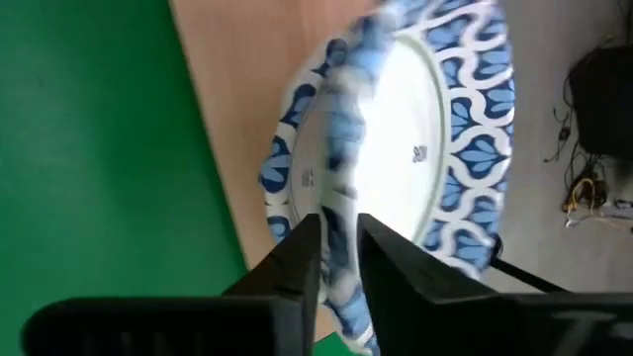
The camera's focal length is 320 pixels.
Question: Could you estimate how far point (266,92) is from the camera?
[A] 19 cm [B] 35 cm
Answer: A

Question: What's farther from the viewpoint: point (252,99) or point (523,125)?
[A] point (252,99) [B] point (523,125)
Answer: B

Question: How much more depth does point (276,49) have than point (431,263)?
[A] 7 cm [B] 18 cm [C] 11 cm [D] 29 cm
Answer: C

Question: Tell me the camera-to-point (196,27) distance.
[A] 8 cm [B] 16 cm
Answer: B

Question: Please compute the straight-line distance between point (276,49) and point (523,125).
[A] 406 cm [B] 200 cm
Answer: B

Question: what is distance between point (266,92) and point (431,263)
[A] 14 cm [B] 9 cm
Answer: A

